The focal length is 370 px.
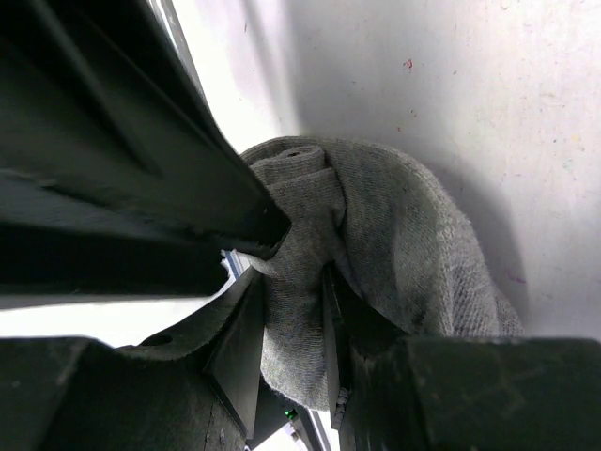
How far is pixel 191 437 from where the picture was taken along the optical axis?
0.062 meters

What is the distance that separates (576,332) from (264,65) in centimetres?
12.9

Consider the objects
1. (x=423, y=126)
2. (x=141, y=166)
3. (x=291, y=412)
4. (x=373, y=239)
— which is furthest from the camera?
(x=291, y=412)

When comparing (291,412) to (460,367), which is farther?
(291,412)

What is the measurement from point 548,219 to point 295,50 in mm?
90

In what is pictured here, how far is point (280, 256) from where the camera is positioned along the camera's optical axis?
4.88 inches

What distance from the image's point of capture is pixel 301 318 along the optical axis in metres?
0.131

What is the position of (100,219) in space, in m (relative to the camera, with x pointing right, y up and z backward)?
(-0.037, 0.001, -0.065)

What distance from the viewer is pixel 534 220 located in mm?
78

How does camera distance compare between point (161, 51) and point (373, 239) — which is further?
point (373, 239)

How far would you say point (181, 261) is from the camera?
10.8 centimetres

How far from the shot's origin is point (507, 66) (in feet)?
0.223

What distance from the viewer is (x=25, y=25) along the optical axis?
6.0cm

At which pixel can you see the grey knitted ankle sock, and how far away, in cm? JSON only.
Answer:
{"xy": [404, 236], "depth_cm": 10.2}

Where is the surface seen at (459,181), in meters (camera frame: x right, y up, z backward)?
(0.037, 0.010, -0.090)

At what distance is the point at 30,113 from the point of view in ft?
0.193

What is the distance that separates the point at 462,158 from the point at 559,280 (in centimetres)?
3.4

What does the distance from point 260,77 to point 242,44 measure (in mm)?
15
